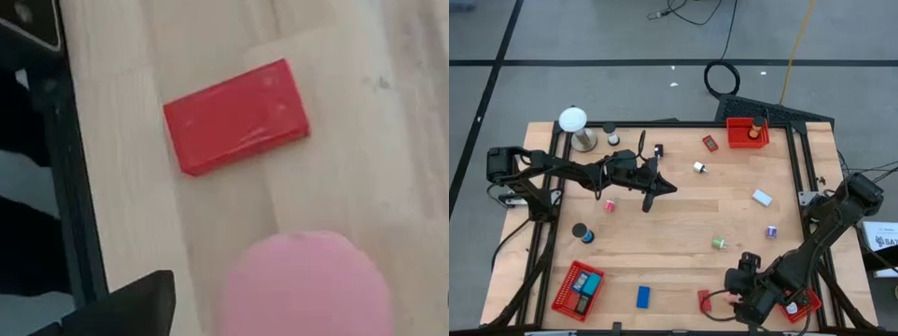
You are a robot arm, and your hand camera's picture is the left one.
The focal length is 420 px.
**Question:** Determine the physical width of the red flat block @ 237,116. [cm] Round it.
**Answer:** About 4 centimetres across.

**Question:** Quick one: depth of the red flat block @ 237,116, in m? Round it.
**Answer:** 0.19 metres from the camera.

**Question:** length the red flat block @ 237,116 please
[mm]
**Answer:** 61 millimetres.

